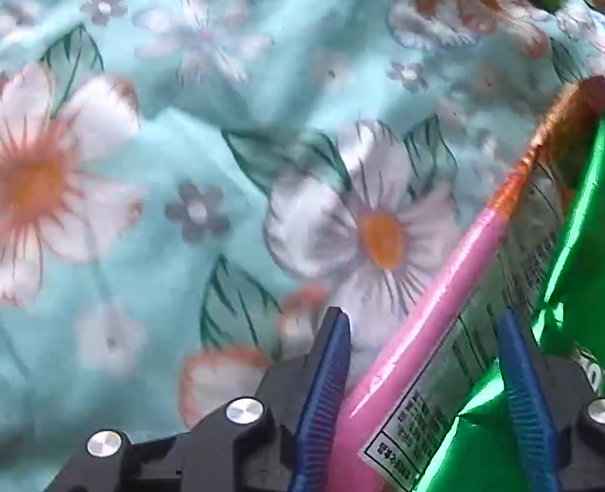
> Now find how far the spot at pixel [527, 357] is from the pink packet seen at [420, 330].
0.030 m.
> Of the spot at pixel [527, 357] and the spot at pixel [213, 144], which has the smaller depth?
The spot at pixel [527, 357].
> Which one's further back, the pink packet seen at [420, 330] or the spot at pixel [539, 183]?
The spot at pixel [539, 183].
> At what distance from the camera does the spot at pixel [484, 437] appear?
0.100 m.
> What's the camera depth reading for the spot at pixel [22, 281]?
0.107 m.
